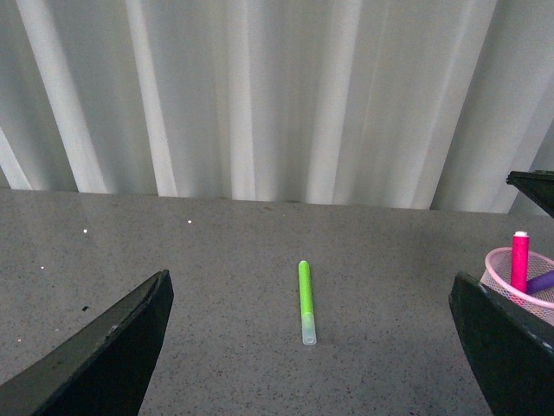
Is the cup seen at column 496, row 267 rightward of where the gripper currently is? Yes.
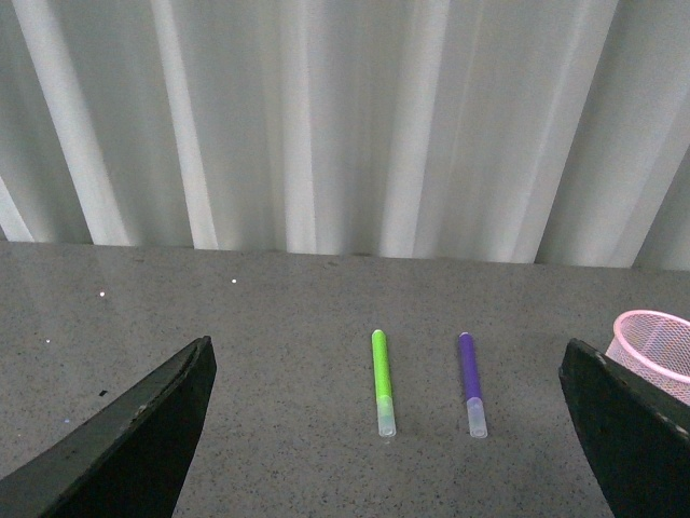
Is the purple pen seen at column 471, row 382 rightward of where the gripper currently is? Yes.
